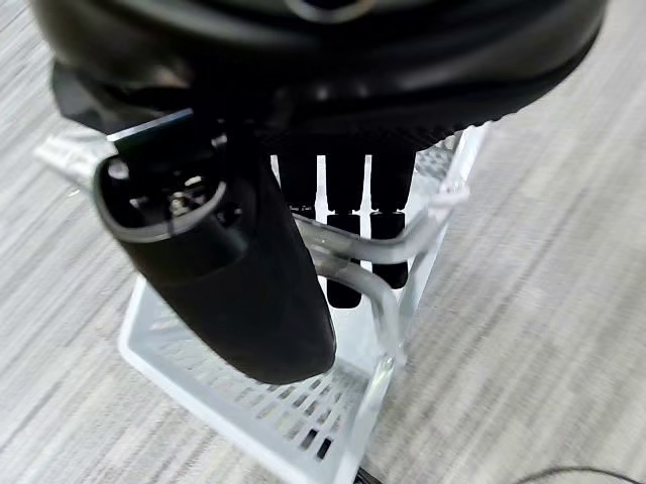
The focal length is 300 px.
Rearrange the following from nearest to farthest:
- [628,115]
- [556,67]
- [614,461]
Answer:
[556,67] < [614,461] < [628,115]

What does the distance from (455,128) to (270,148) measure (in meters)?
0.042

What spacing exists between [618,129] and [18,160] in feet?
4.846

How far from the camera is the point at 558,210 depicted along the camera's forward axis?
618 millimetres

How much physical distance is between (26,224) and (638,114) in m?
1.460

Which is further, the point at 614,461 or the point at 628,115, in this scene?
the point at 628,115

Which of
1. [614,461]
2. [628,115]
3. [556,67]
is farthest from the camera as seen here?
[628,115]

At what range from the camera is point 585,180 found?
62.6 cm

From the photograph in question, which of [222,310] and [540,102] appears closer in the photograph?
[222,310]

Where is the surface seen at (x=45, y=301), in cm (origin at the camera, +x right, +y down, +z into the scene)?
(-64.7, 11.8, 71.6)

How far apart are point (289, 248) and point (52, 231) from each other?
3.168 ft

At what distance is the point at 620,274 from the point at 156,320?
0.775 meters

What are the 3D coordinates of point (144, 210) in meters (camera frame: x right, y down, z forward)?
(-0.031, -0.007, 0.054)

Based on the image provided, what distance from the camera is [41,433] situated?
0.635m

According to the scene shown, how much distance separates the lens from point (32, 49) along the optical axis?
942 mm

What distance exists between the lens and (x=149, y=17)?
0.042 metres

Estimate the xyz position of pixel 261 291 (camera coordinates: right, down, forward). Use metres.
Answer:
(-0.013, 0.008, 0.063)

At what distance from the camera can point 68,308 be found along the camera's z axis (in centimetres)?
70.5

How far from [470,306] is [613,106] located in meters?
0.551

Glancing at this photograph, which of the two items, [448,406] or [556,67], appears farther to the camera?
[448,406]

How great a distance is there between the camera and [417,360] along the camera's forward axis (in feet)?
1.905

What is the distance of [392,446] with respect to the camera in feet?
1.802

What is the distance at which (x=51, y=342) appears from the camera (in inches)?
27.04
